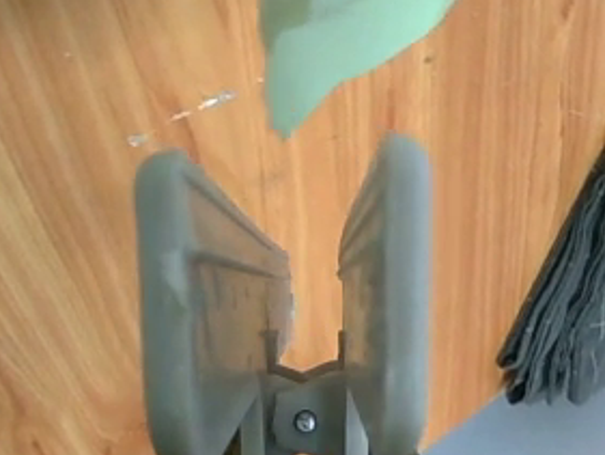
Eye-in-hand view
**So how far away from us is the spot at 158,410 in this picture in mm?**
87 millimetres

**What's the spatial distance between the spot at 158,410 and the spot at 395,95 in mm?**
285 millimetres

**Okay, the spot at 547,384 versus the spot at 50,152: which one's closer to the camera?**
the spot at 50,152

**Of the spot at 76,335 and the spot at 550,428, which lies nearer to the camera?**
the spot at 76,335

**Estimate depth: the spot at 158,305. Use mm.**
87 millimetres

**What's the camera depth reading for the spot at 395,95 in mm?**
357 millimetres

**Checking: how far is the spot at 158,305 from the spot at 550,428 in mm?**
556 millimetres

